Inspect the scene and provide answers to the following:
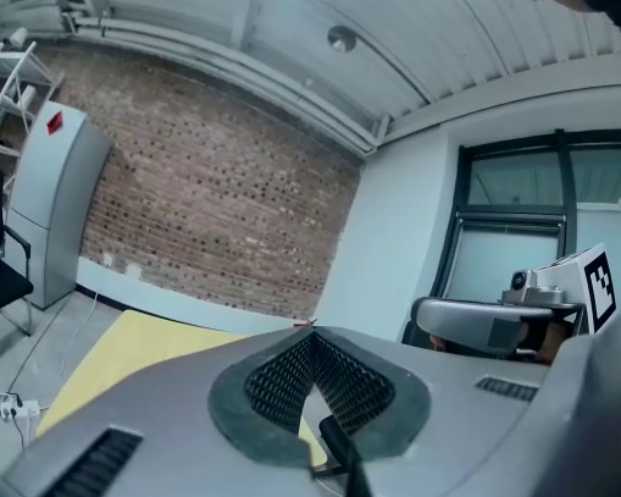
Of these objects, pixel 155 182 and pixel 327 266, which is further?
pixel 327 266

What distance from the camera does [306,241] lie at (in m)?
1.946

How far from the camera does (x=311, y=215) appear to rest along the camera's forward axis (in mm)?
1923

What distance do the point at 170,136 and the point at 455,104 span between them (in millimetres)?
2452

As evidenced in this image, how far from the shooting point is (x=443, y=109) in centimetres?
110.8

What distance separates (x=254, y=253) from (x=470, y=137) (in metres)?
2.223

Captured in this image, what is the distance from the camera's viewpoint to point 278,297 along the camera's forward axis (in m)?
1.906

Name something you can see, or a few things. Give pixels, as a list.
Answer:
- table (125, 347)

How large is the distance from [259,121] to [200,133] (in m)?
0.570

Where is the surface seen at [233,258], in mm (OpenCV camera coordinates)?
(-719, 97, 1650)

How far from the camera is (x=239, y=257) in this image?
1.674 m

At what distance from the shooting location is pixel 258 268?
5.792ft

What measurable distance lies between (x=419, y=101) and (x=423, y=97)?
7.7 centimetres

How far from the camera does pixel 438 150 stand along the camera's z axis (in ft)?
4.030

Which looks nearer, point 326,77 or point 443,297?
point 443,297

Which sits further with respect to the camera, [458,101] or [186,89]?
[186,89]

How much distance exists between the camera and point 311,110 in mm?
1451

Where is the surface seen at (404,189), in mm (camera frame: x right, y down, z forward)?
(840, -514, 1486)
